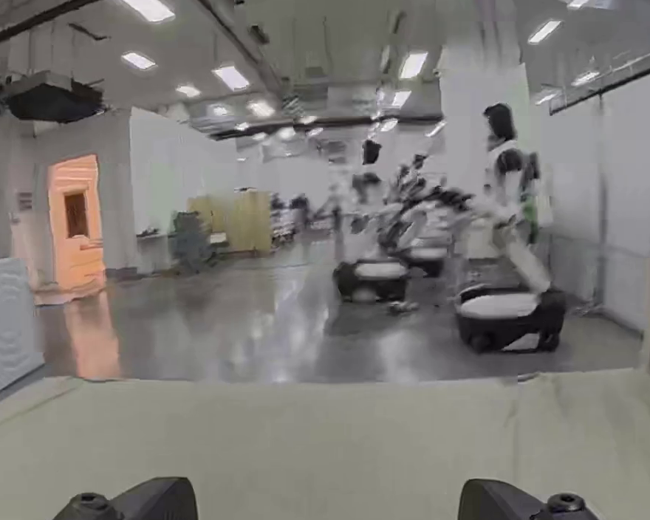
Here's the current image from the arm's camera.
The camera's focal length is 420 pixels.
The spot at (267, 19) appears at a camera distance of 757 centimetres.
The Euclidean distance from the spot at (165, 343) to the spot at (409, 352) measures 197 centimetres.
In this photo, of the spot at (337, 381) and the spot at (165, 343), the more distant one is the spot at (165, 343).
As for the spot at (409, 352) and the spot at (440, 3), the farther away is the spot at (440, 3).
